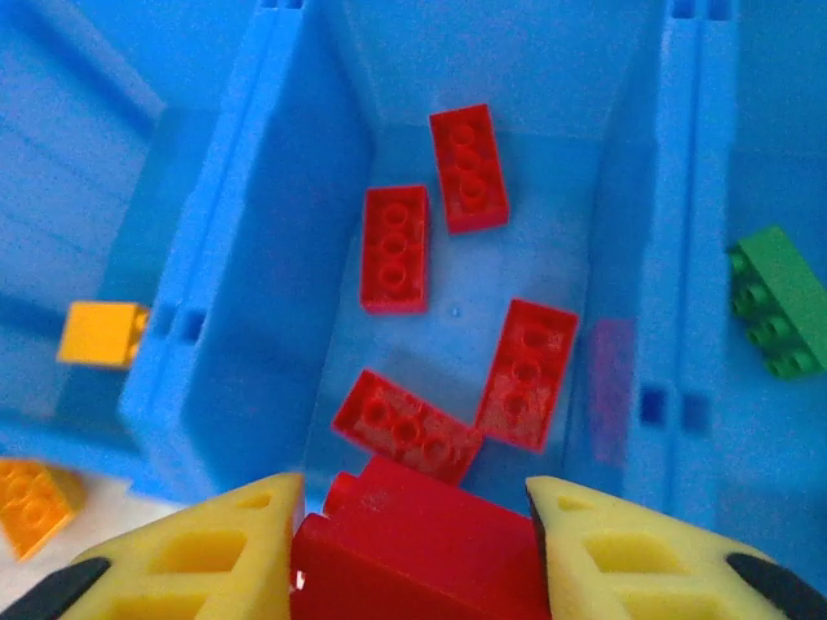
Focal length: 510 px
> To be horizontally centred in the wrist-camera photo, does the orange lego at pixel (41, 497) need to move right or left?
right
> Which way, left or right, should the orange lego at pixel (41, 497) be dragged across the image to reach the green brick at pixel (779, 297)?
right
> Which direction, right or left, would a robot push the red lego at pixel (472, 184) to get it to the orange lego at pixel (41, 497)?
left
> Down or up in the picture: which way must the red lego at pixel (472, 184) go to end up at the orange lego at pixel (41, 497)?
down
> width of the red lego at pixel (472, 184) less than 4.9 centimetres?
yep
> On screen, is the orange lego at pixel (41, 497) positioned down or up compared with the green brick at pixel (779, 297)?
down
